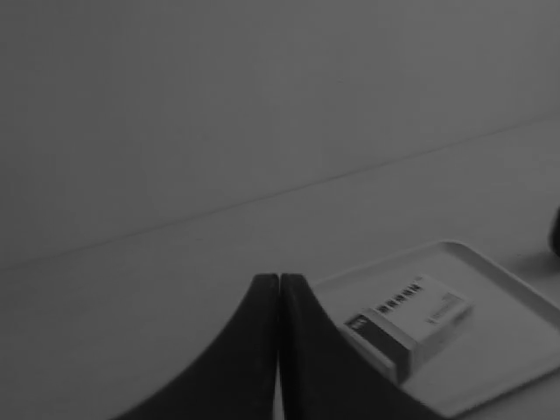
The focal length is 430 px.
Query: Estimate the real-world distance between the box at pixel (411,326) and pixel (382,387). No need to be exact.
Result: 13 in or so.
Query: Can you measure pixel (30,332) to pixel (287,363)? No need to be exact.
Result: Roughly 21 in in a straight line.
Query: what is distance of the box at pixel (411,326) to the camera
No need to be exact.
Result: Around 15 in.
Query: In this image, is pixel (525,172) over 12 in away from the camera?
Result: yes
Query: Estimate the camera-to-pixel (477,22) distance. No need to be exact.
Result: I'd say 30 in.
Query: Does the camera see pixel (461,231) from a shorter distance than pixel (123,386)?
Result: no
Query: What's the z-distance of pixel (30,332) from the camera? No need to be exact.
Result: About 21 in.
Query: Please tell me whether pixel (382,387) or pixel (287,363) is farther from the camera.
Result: Pixel (287,363) is further away.
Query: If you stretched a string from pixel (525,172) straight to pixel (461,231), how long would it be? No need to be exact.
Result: Roughly 9 in.
